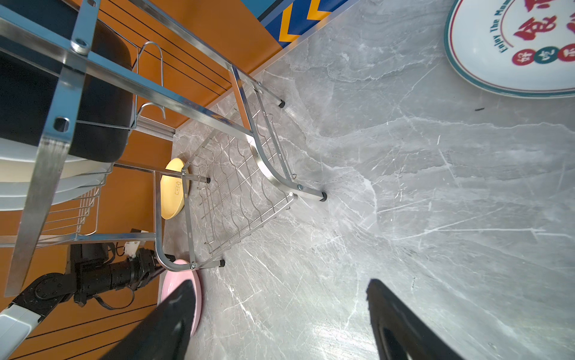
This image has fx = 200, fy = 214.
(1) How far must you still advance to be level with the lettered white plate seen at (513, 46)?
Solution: about 8.3 in
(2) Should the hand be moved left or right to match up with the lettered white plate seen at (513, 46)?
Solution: right
